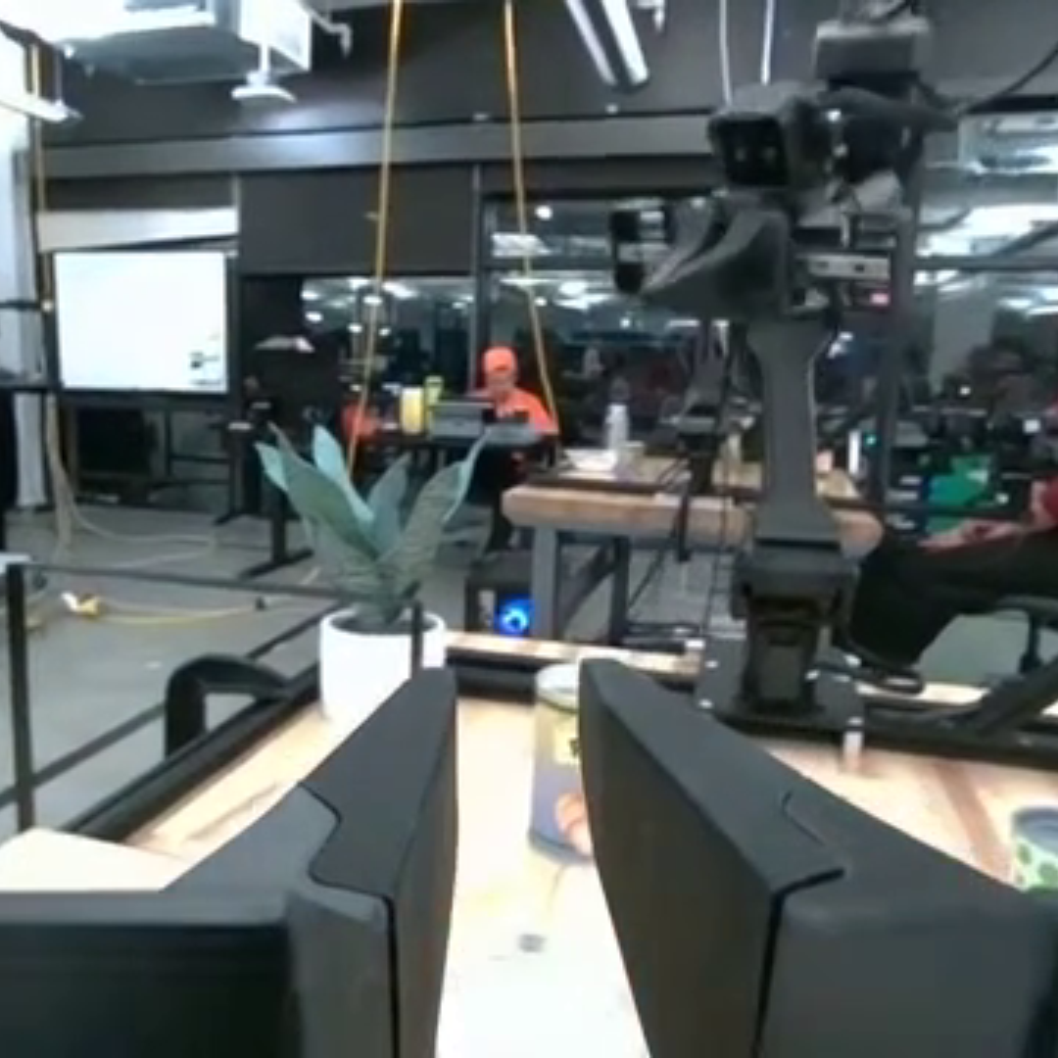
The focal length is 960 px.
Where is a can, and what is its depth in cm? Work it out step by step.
Pixel: (556, 803)
Endpoints: (547, 669), (562, 853)
Size in the image = sqrt((562 - 547)^2 + (853 - 669)^2) = 185 px
Real size ≈ 11.1 cm
Depth = focal length * real size / size in the image = 960 * 11.1 / 185 = 57.6 cm
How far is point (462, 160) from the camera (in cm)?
434.4
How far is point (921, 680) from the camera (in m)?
0.796
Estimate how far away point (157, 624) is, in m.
3.868
